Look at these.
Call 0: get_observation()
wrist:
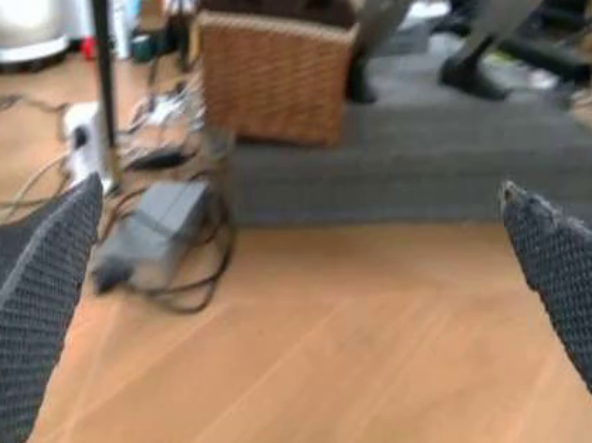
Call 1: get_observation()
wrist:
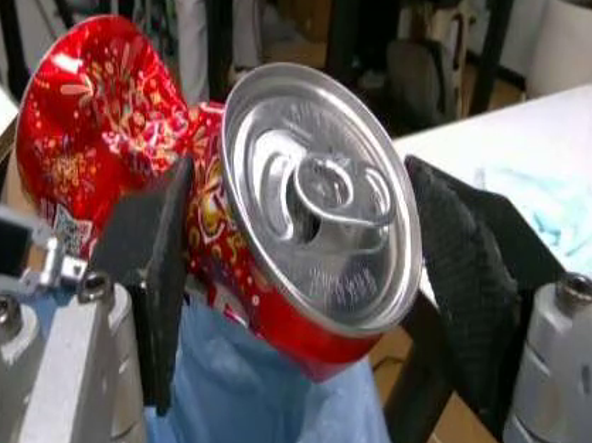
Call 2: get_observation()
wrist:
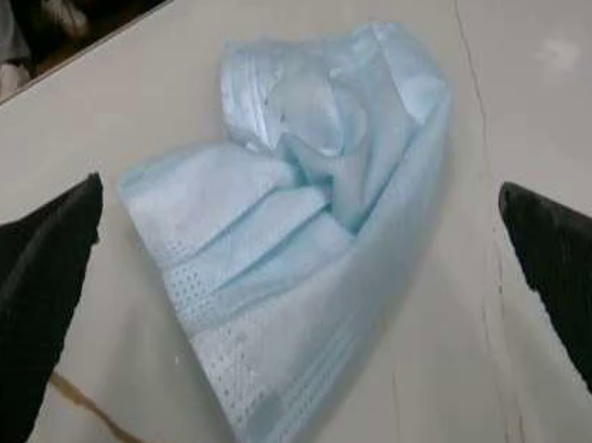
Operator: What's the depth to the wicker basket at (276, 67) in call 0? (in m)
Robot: 0.913
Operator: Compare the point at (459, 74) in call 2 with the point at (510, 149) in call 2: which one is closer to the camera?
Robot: point at (510, 149) in call 2
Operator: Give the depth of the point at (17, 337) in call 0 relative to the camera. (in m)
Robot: 0.077
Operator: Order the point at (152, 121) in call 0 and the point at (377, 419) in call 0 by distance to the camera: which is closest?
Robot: point at (377, 419) in call 0
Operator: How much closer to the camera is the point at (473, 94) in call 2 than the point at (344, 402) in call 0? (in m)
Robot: 0.438
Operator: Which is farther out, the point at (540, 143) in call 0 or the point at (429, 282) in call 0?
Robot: point at (540, 143) in call 0
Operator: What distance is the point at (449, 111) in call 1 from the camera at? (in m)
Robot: 2.027
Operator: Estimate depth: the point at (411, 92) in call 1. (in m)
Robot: 2.068
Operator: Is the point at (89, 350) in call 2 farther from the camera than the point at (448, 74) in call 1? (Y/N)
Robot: N
